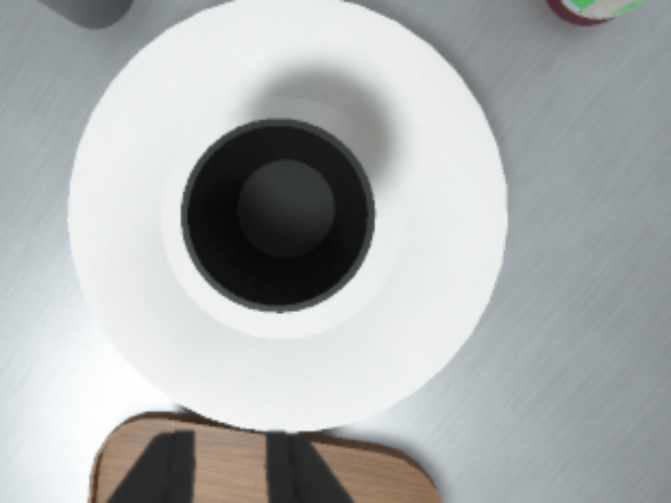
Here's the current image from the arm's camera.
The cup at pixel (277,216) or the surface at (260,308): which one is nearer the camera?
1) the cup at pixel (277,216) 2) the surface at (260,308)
2) the surface at (260,308)
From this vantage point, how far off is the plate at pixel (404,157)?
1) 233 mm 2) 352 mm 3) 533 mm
2) 352 mm
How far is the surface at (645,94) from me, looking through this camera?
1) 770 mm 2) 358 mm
2) 358 mm
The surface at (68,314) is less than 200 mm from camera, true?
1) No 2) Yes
1) No
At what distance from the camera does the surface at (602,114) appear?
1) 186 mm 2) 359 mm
2) 359 mm
